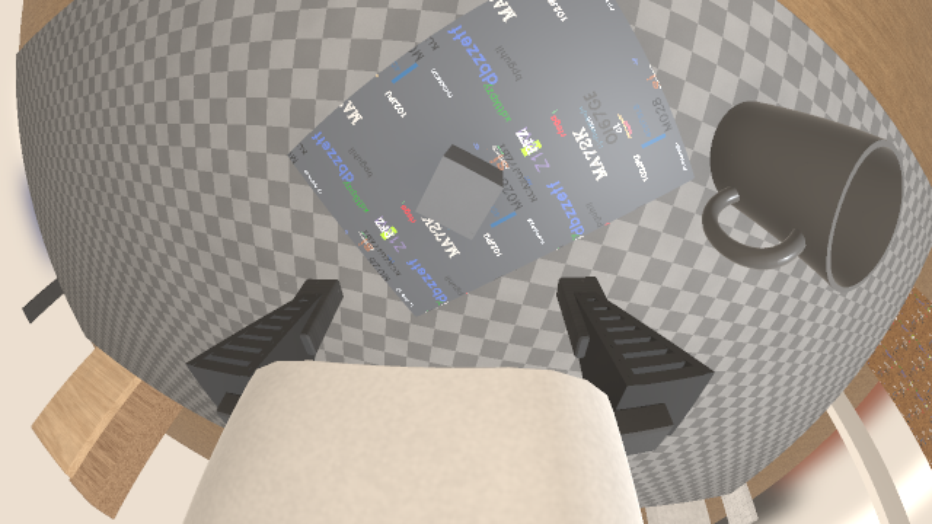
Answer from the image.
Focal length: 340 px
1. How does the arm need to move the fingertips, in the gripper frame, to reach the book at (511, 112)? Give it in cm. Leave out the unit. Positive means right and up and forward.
+3, +4, +9
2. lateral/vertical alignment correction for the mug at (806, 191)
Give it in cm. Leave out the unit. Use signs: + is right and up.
+15, +3
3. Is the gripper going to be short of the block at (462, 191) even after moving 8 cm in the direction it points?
no
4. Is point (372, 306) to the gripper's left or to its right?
left
